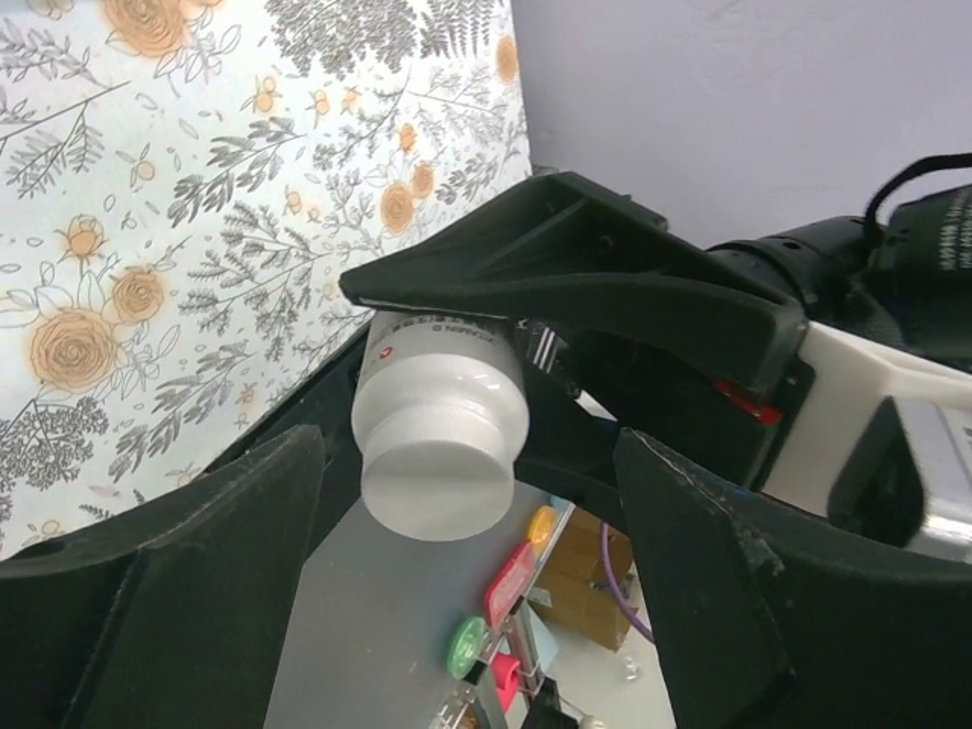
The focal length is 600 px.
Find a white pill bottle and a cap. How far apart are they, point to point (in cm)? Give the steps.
White pill bottle: at (441, 416), depth ~ 14.6 cm
Cap: at (436, 470), depth ~ 14.6 cm
Offset in the image plane ~ 1.3 cm
Depth offset = 14.6 - 14.6 = 0.0 cm
Straight-line distance = sqrt(offset in the image plane**2 + depth offset**2) = sqrt(1.3**2 + 0.0**2) = 1.3 cm
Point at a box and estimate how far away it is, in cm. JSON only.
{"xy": [568, 596], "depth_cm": 221.3}
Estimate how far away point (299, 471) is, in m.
0.130
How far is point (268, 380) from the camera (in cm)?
39.9
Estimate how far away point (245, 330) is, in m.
0.376
